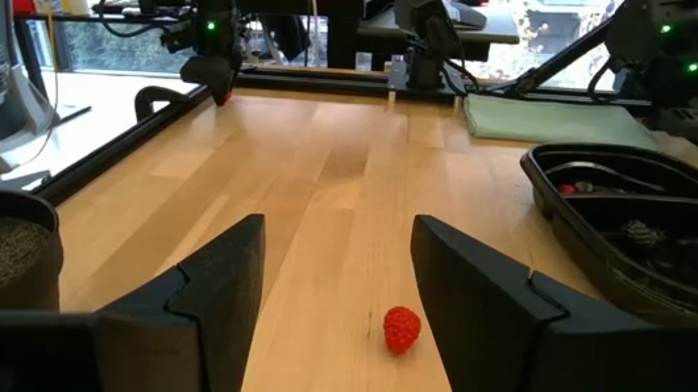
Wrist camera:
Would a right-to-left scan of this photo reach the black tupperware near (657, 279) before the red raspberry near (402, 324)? Yes.
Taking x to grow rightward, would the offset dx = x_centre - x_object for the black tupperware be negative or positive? Negative.
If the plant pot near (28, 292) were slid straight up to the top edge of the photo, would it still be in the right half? No.
